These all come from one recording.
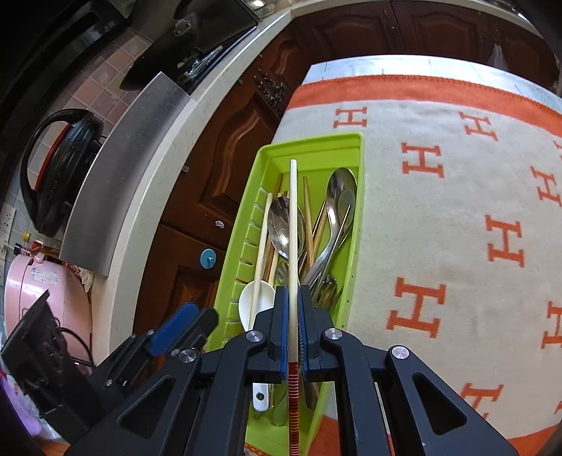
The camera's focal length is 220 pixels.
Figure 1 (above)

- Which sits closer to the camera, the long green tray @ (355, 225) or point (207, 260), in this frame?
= long green tray @ (355, 225)
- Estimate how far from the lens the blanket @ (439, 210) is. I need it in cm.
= 16.4
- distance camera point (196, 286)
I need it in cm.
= 36.5
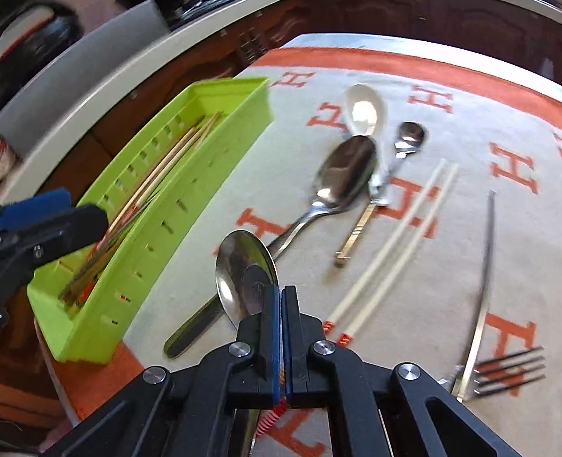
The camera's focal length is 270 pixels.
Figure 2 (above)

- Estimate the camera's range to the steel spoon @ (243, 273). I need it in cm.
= 14.3
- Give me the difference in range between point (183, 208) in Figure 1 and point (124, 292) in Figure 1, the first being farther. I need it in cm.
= 9.9
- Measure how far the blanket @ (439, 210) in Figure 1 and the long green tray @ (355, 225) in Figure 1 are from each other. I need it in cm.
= 9.4
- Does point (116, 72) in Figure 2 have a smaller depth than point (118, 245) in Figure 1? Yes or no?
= no
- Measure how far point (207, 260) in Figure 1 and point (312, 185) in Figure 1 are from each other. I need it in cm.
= 24.3
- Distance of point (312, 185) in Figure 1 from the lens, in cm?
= 23.4
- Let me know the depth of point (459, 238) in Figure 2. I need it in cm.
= 14.8
